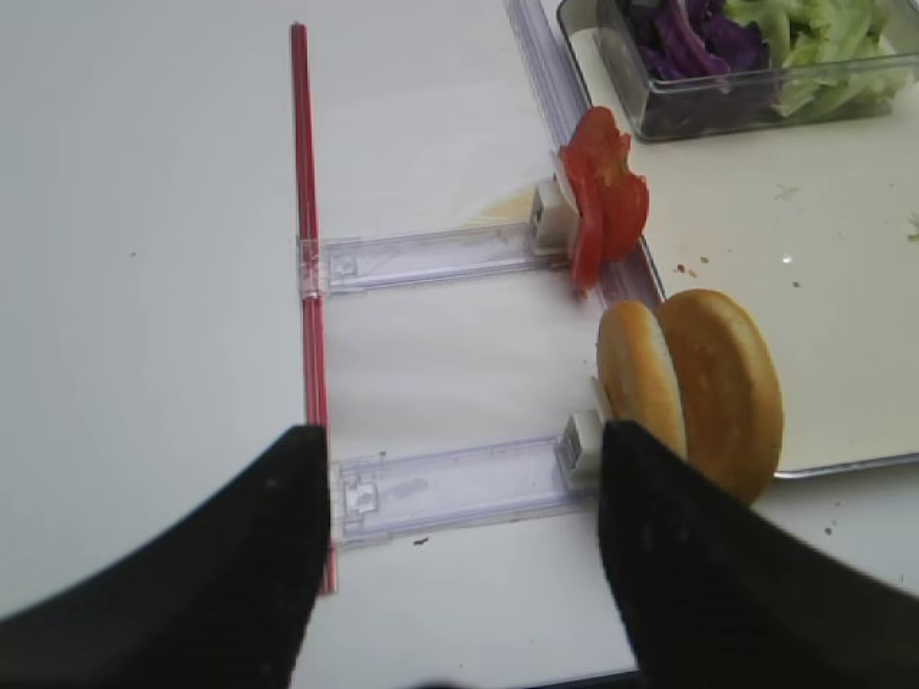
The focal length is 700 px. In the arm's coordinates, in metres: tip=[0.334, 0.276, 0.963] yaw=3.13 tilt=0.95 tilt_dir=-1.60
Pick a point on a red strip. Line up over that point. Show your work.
Red strip: at (313, 333)
Going straight down, the gripper lands at: (449, 651)
Error right in the picture ≈ -0.074 m
Error up in the picture ≈ 0.155 m
Picture right, in the arm's axes = (cos(yaw), sin(yaw)) = (cos(3.13), sin(3.13)) = (-1.000, 0.012)
Picture up, in the arm's axes = (-sin(yaw), cos(yaw)) = (-0.012, -1.000)
Move = error right × picture right + error up × picture up = -0.074 × (-1.000, 0.012) + 0.155 × (-0.012, -1.000) = (0.072, -0.156) m
Target = tip + move = (0.334, 0.276) + (0.072, -0.156) = (0.406, 0.120) m
Length of the move = √(0.072² + (-0.156)²) = 0.172 m
Lined up before the move (within 0.02 m)? 0.172 ≥ 0.02, so no
